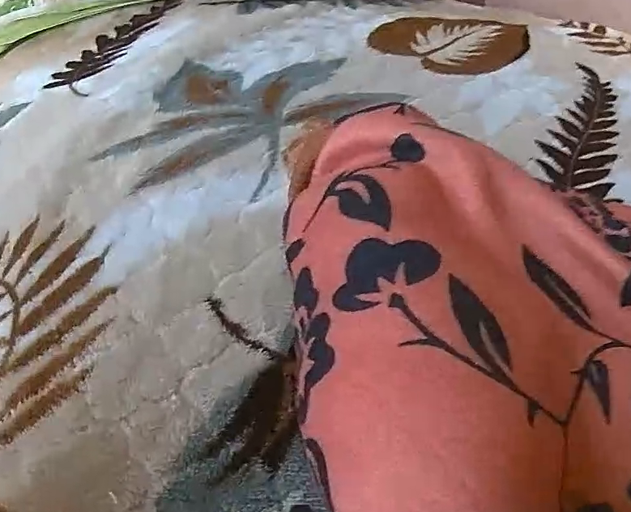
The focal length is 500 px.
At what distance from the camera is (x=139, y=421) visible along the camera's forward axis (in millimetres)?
153

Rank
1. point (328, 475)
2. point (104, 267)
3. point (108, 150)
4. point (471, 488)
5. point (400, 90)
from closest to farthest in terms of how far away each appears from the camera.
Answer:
point (471, 488) → point (328, 475) → point (104, 267) → point (108, 150) → point (400, 90)

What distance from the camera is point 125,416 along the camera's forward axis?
153 mm

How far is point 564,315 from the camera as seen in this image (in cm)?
12.3

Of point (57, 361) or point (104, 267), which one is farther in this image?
point (104, 267)

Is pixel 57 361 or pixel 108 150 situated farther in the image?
pixel 108 150

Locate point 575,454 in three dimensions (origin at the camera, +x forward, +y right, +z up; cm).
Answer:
(9.6, 5.9, -4.5)

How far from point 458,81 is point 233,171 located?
17.1 centimetres

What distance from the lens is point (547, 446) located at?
0.09 metres

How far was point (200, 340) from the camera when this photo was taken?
0.18 metres

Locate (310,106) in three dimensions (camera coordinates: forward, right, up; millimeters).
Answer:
(290, -7, 90)

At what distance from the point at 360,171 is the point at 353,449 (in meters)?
0.09

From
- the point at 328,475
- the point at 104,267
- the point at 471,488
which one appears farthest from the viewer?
the point at 104,267

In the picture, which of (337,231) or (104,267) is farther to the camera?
(104,267)

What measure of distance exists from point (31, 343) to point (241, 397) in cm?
9.2

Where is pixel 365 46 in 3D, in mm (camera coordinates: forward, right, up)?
(352, 28, 160)

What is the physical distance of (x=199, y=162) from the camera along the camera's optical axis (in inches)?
9.98

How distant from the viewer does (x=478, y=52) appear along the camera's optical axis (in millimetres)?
359

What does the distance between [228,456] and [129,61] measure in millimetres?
321

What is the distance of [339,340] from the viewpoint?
110 millimetres

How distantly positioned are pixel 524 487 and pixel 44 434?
0.471 feet

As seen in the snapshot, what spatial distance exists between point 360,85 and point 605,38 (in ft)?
0.96

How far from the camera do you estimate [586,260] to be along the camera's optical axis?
0.13 metres
